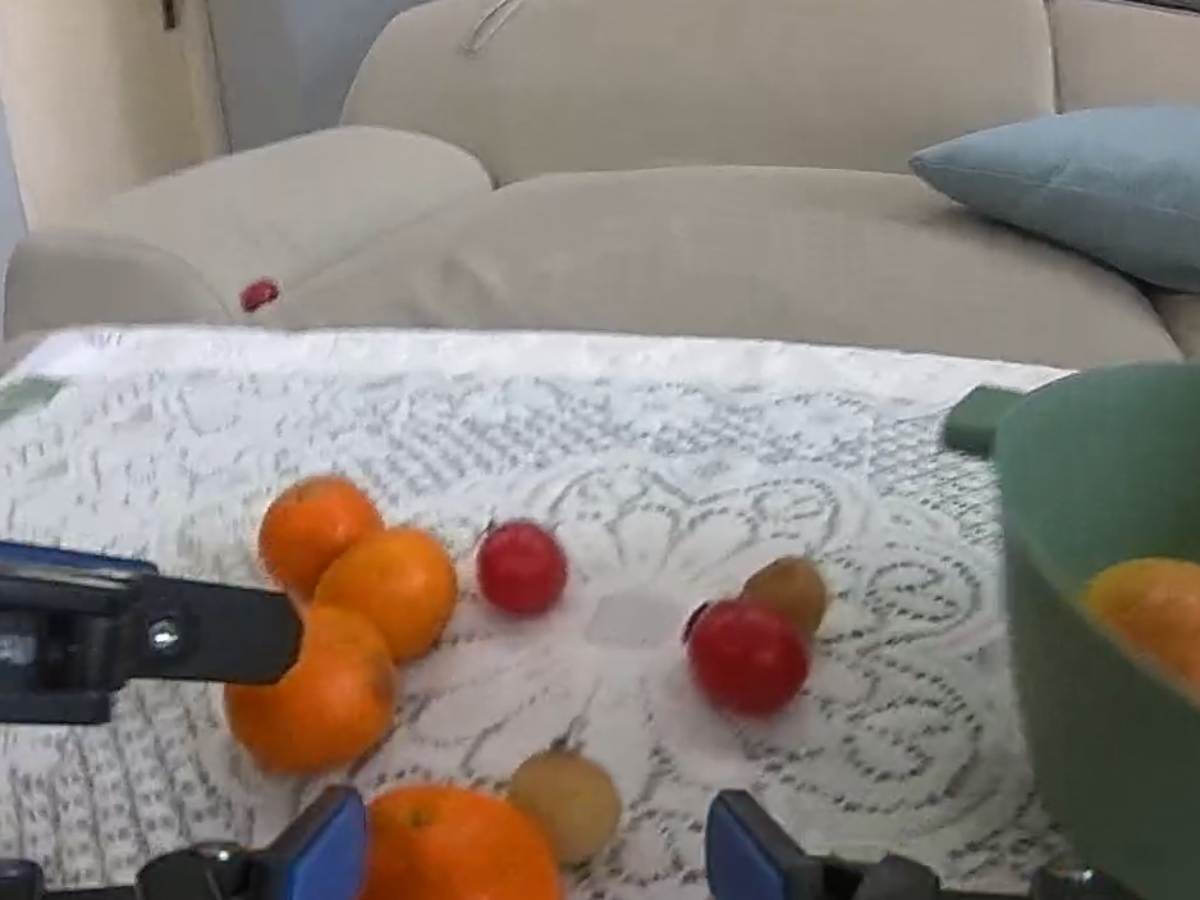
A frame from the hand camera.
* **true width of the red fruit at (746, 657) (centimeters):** 3
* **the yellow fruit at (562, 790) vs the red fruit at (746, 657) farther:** red fruit
